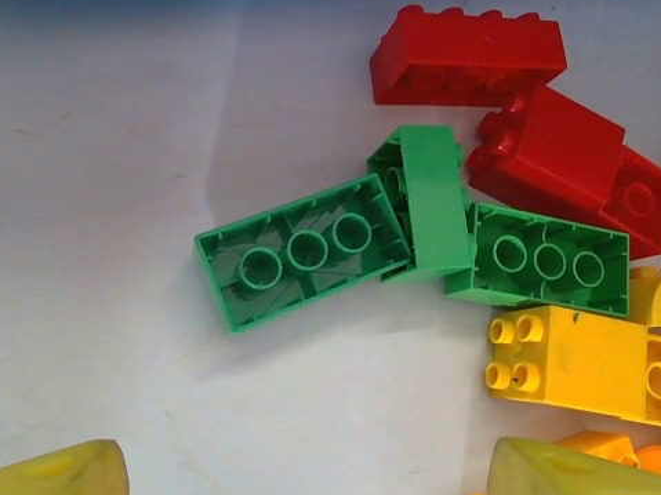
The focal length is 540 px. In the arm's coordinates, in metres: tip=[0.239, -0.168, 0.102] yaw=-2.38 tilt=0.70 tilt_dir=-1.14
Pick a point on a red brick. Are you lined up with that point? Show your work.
Red brick: at (471, 55)
Spot straight below the gripper: (237, 428)
Gap right in the image ≈ 0.074 m
Gap up in the image ≈ 0.123 m
Image right, in the arm's axes = (cos(yaw), sin(yaw)) = (cos(-2.38), sin(-2.38)) = (-0.724, -0.690)
Image up, in the arm's axes = (-sin(yaw), cos(yaw)) = (0.690, -0.724)
Move = gap right * image right + gap up * image up = 0.074 * (-0.724, -0.690) + 0.123 * (0.690, -0.724) = (0.031, -0.140) m
Goal = tip + move = (0.239, -0.168) + (0.031, -0.140) = (0.270, -0.308) m
Length of the move = sqrt(0.031^2 + (-0.140)^2) = 0.143 m
Lined up (within 0.02 m)? 0.143 >= 0.02, so no
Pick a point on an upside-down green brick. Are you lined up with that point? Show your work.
Upside-down green brick: at (305, 253)
Spot straight below the gripper: (237, 428)
Gap right in the image ≈ 0.018 m
Gap up in the image ≈ 0.055 m
Image right, in the arm's axes = (cos(yaw), sin(yaw)) = (cos(-2.38), sin(-2.38)) = (-0.724, -0.690)
Image up, in the arm's axes = (-sin(yaw), cos(yaw)) = (0.690, -0.724)
Move = gap right * image right + gap up * image up = 0.018 * (-0.724, -0.690) + 0.055 * (0.690, -0.724) = (0.025, -0.052) m
Goal = tip + move = (0.239, -0.168) + (0.025, -0.052) = (0.264, -0.220) m
Length of the move = sqrt(0.025^2 + (-0.052)^2) = 0.058 m
Lined up (within 0.02 m)? 0.058 >= 0.02, so no
